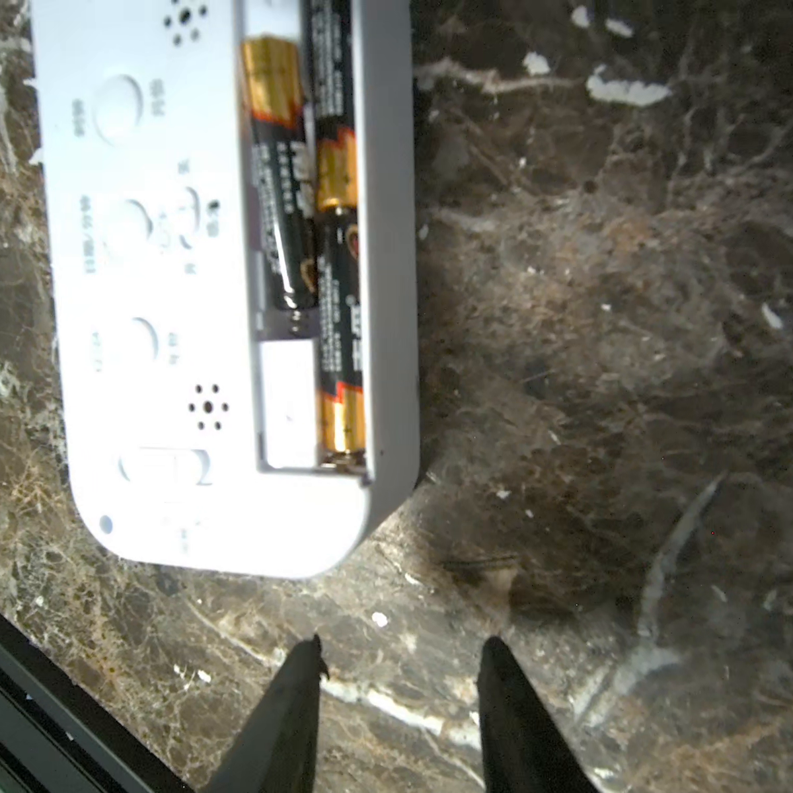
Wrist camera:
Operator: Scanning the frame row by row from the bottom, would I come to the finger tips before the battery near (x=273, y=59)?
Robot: yes
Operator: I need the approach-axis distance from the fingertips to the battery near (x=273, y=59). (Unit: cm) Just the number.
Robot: 3.4
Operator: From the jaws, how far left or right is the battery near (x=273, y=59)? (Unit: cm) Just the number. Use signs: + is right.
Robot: -2.2
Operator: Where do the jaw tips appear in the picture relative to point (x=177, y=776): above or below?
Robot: above
